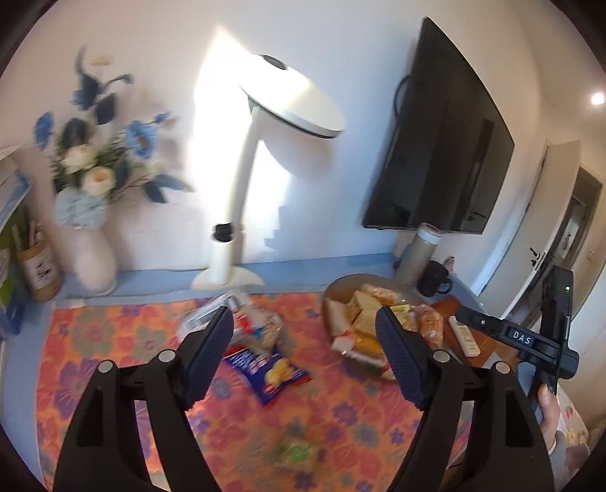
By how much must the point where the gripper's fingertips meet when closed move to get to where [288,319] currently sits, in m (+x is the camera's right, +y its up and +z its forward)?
(-0.028, -0.100, 0.306)

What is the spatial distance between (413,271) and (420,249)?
0.231 ft

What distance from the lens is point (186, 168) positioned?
372 millimetres

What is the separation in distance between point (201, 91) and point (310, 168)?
0.283 meters

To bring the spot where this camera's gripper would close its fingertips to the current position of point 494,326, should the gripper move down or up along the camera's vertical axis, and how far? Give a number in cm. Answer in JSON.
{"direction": "down", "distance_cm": 4.5}

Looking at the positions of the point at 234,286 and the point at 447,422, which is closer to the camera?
the point at 447,422

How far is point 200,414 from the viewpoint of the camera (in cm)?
23.9

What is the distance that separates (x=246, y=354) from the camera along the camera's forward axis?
319mm

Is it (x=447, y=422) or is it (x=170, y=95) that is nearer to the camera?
(x=447, y=422)

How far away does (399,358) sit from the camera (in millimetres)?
81

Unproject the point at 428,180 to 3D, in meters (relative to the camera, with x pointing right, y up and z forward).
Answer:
(0.334, 0.185, 0.544)

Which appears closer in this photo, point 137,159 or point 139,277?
point 137,159

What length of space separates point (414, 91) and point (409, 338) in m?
0.512

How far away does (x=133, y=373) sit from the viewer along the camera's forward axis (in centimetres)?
5.9

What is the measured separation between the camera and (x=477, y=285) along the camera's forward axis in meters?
2.030

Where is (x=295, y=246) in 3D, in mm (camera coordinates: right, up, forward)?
(-19, 8, 609)

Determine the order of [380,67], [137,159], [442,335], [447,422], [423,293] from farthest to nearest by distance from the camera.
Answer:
[423,293], [380,67], [442,335], [137,159], [447,422]

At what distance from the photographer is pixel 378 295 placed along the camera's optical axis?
457mm

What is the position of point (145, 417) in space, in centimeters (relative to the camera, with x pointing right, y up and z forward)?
(-21.3, -22.6, 19.9)

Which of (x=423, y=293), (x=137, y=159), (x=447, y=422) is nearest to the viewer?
(x=447, y=422)

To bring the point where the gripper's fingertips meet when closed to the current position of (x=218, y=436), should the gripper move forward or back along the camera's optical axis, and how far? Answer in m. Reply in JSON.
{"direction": "forward", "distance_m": 0.089}

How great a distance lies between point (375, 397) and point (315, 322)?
0.190m

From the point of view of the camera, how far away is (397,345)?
0.084 metres

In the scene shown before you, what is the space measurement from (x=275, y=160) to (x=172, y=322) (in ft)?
1.201

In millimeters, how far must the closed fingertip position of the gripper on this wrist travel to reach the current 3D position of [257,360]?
230

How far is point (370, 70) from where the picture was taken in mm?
402

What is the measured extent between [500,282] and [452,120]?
6.986 ft
